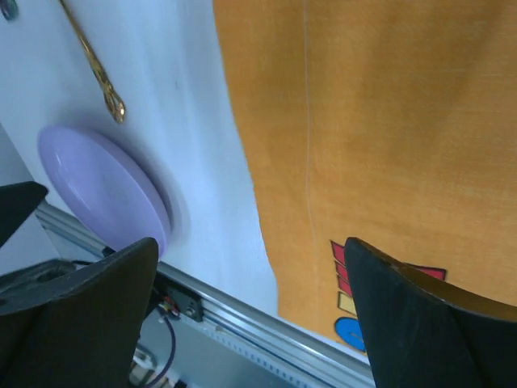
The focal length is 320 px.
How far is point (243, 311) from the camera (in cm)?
42.9
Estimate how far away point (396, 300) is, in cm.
9.5
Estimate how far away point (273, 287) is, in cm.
34.9
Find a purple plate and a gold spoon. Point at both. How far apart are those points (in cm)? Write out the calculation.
Purple plate: at (101, 183), depth ≈ 41.0 cm
Gold spoon: at (114, 101), depth ≈ 29.6 cm
Offset in the image plane ≈ 10.0 cm
Depth offset = 41.0 - 29.6 = 11.4 cm
Total distance = √(offset in the image plane² + depth offset²) = √(10.0² + 11.4²) = 15.2 cm
